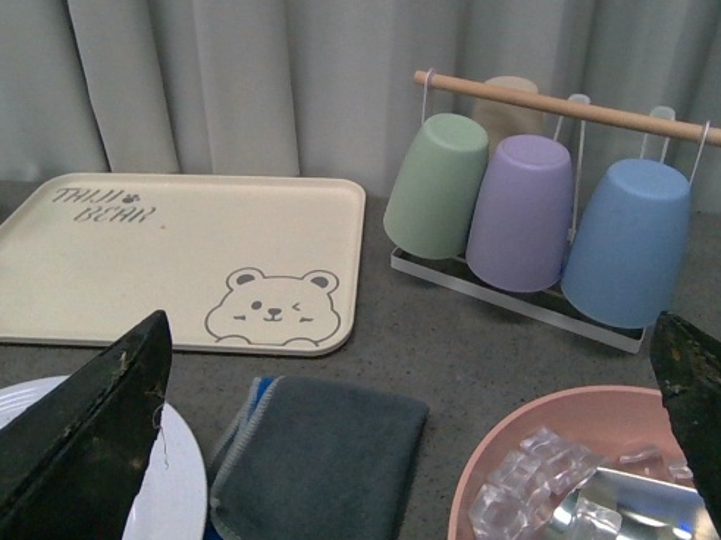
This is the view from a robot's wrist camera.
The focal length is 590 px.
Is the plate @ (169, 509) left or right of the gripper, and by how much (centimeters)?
11.5 cm left, more or less.
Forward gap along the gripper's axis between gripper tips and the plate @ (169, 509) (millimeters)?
Close to 126 mm.
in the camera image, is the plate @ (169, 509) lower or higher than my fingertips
The plate @ (169, 509) is lower in the camera image.
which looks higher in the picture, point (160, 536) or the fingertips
In the picture, the fingertips appear higher than point (160, 536).
